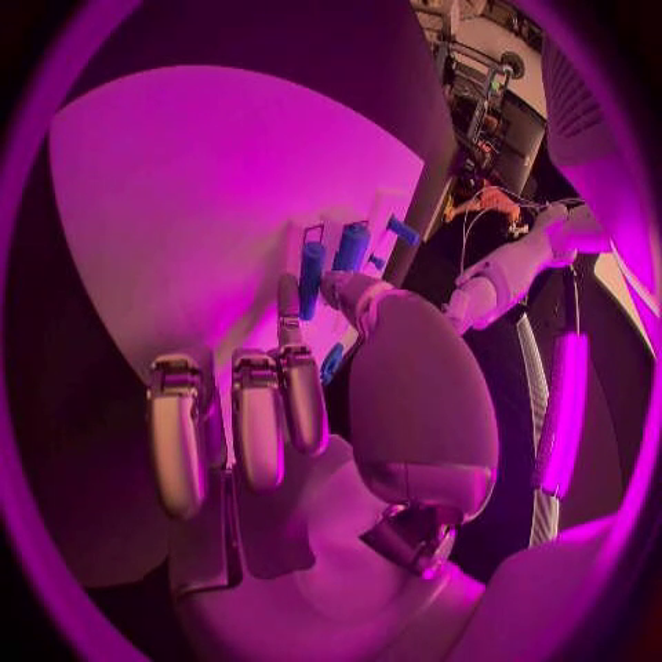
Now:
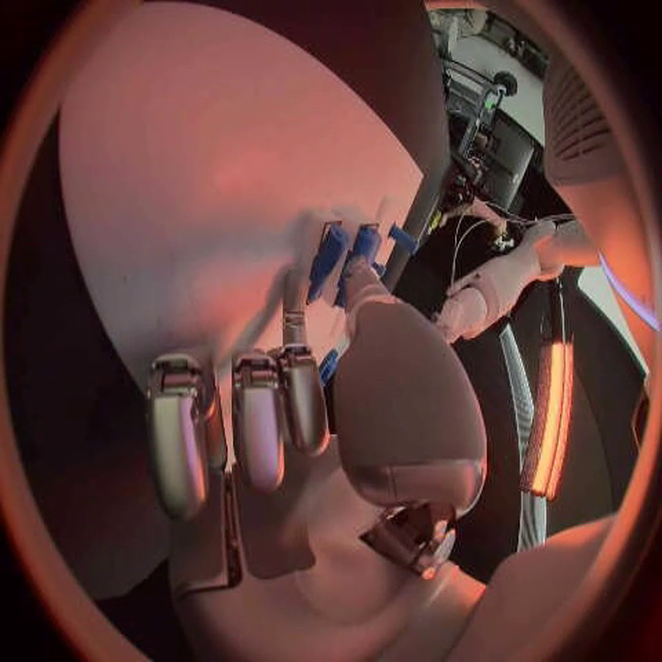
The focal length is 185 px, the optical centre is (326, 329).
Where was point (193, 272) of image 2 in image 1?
[186, 288]
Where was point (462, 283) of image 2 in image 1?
[471, 272]
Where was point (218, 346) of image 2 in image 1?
[214, 349]
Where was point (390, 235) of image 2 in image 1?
[390, 228]
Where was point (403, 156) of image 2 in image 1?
[396, 148]
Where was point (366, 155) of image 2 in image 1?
[350, 154]
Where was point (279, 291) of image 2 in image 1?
[270, 295]
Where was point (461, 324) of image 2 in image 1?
[470, 315]
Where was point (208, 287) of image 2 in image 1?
[201, 299]
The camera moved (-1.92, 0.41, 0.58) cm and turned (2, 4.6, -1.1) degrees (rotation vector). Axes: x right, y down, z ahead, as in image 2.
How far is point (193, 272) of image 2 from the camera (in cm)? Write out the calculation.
In image 1: (186, 288)
Lens distortion: too large to triangulate
Depth by eye ≈ 6.5 cm
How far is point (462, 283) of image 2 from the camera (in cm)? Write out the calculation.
In image 1: (471, 272)
Lens distortion: too large to triangulate
Depth by eye ≈ 36.6 cm
